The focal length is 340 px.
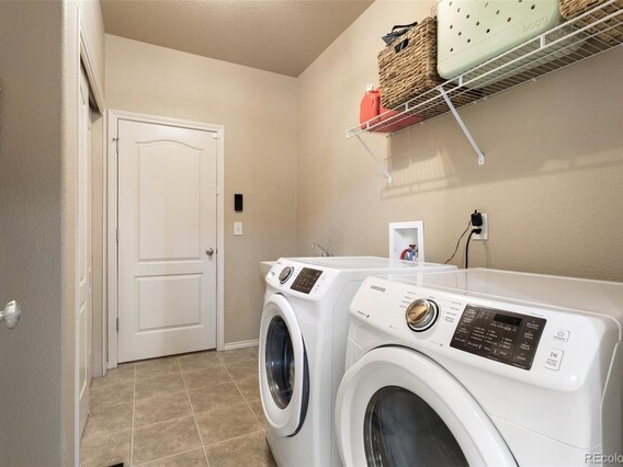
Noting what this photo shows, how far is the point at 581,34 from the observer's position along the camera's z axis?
1.05 meters

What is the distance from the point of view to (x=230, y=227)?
2.99m

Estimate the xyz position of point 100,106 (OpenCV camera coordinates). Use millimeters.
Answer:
(-1517, -910, 2383)

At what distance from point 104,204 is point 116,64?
3.57ft

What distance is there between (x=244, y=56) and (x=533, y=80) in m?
2.29

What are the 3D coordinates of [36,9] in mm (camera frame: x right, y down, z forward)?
(-934, -762, 1123)

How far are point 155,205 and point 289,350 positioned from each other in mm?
1847

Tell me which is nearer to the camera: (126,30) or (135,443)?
(135,443)

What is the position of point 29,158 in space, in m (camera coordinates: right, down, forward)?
(-0.97, -0.26, 1.14)

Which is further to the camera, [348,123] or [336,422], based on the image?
[348,123]

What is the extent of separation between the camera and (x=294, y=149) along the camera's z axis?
325 centimetres

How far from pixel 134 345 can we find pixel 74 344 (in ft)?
4.67

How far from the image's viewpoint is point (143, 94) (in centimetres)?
265

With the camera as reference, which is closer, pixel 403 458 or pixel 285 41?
pixel 403 458

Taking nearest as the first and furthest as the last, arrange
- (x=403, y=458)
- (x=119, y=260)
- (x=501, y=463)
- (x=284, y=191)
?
(x=501, y=463) < (x=403, y=458) < (x=119, y=260) < (x=284, y=191)

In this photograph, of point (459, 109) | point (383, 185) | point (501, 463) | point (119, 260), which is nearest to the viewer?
point (501, 463)

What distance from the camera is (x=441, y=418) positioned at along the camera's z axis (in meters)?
0.67

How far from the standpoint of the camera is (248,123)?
120 inches

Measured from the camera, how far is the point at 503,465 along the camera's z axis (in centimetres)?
55

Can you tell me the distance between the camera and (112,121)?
100 inches

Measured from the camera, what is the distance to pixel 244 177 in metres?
3.03

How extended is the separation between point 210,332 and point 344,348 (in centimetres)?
210

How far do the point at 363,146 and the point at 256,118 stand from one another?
50.7 inches
